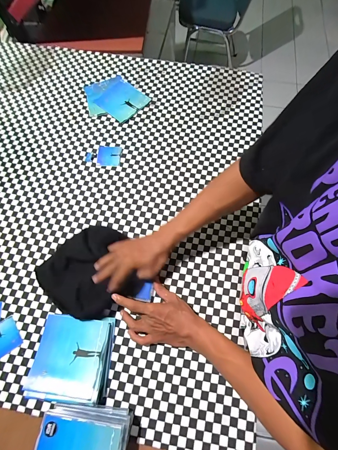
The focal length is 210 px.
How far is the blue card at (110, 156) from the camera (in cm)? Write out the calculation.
Opposite edges: (97, 156), (120, 156)
Actual size ~ 6.3 cm
Size in pixels = 120 - 97 = 23 px
Distance = focal length * actual size / size in pixels = 210 * 6.3 / 23 = 57.5 cm
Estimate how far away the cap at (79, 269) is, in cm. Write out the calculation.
Opposite edges: (45, 293), (128, 237)
Actual size ~ 21.2 cm
Size in pixels = sqrt((128 - 45)**2 + (293 - 237)**2) = 100 px
Distance = focal length * actual size / size in pixels = 210 * 21.2 / 100 = 44.5 cm
